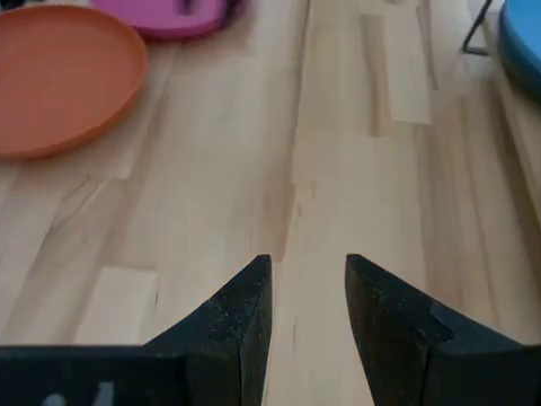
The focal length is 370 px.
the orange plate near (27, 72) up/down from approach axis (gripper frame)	Up by 52mm.
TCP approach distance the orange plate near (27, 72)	283mm.
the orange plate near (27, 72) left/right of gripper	Left.
